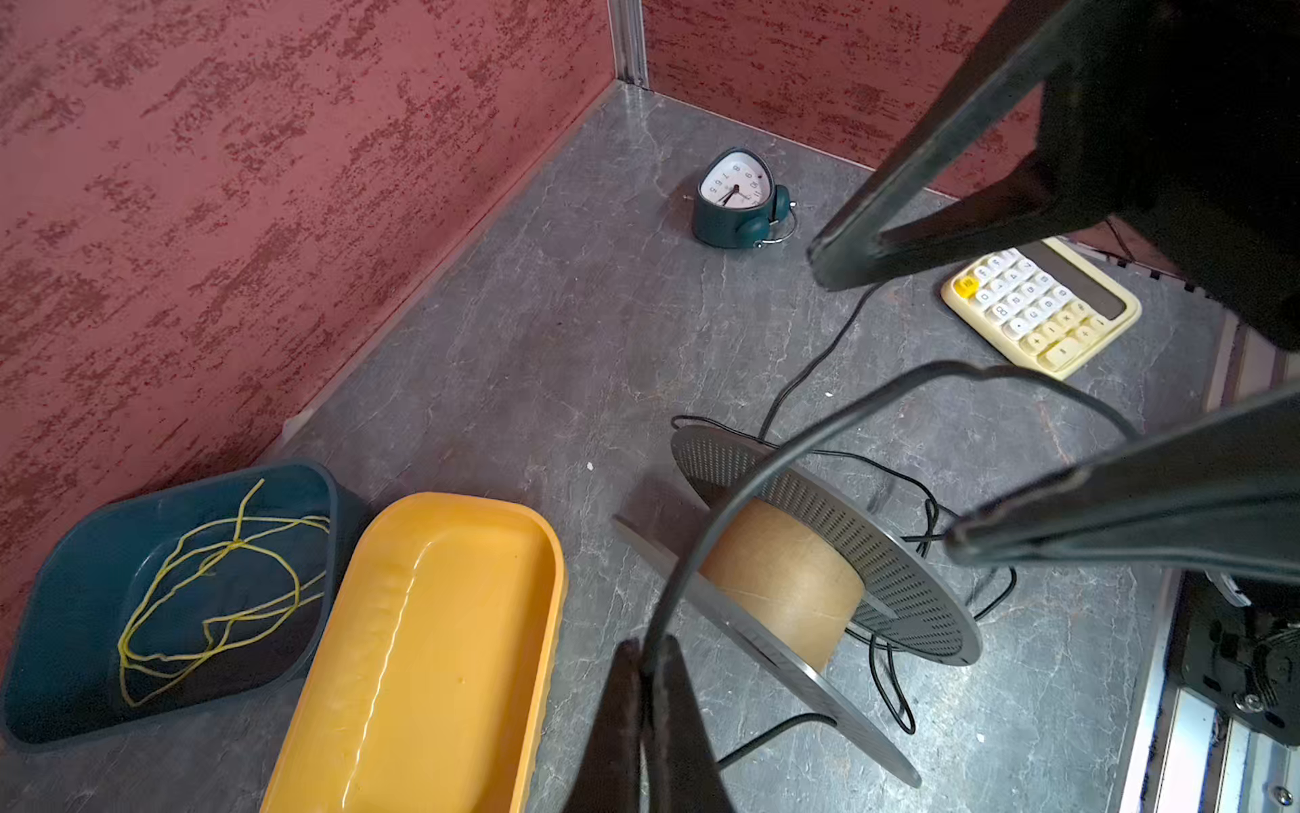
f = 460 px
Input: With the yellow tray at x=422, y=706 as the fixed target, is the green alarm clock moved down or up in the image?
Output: down
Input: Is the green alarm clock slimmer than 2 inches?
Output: No
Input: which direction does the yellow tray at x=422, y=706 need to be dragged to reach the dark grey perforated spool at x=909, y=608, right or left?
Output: right
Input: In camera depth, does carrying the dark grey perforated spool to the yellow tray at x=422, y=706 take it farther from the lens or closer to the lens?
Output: farther
